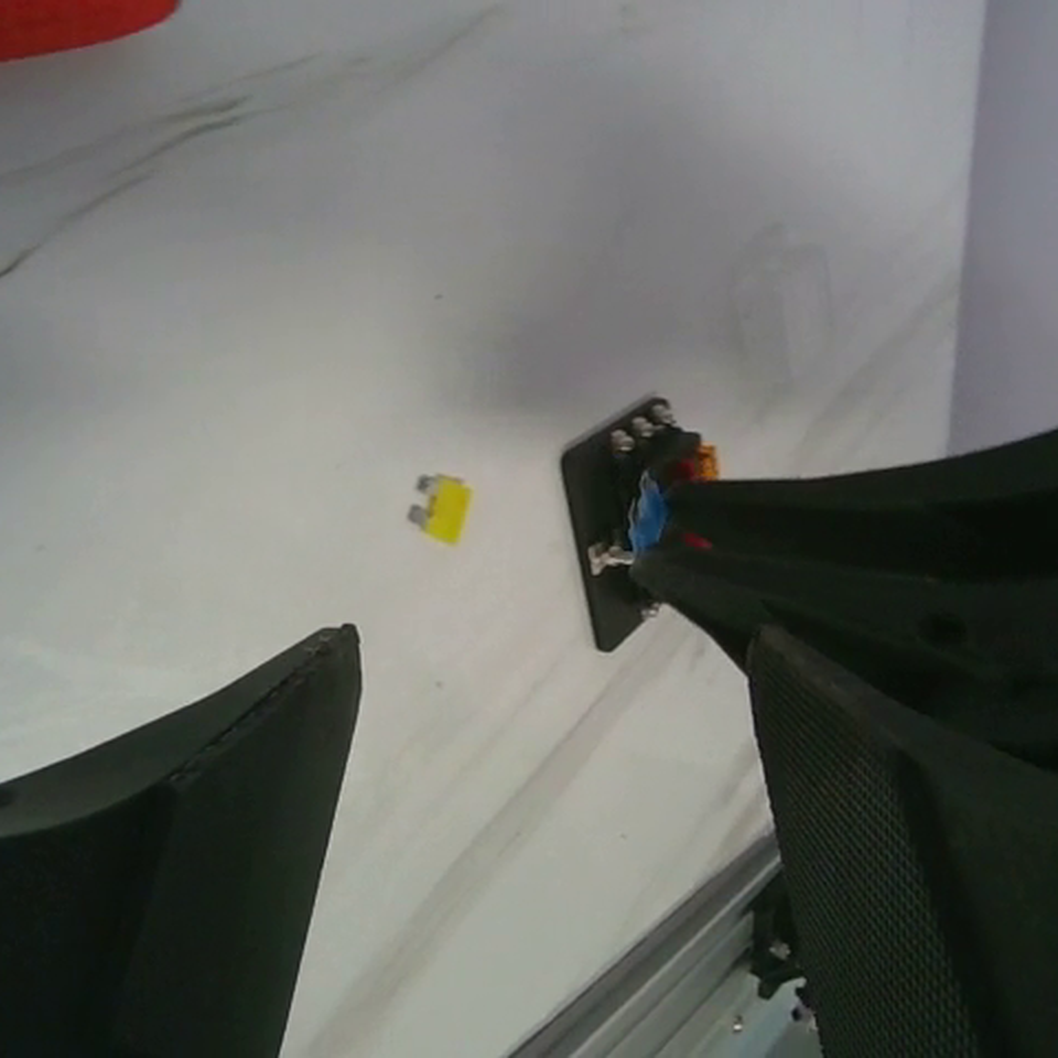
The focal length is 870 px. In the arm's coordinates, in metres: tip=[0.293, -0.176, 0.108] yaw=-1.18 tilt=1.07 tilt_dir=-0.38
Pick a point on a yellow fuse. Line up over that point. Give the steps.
Yellow fuse: at (437, 516)
Going straight down, the gripper lands at: (205, 558)
Offset right in the picture ≈ 0.077 m
Offset up in the picture ≈ 0.000 m
Picture right, in the arm's axes = (cos(yaw), sin(yaw)) = (cos(-1.18), sin(-1.18)) = (0.381, -0.925)
Picture up, in the arm's axes = (-sin(yaw), cos(yaw)) = (0.925, 0.381)
Move = offset right · picture right + offset up · picture up = 0.077 · (0.381, -0.925) + 0.000 · (0.925, 0.381) = (0.029, -0.071) m
Target = tip + move = (0.293, -0.176) + (0.029, -0.071) = (0.322, -0.247) m
Distance to move = √(0.029² + (-0.071)²) = 0.077 m
Lined up before moving (within 0.02 m)? 0.077 ≥ 0.02, so no
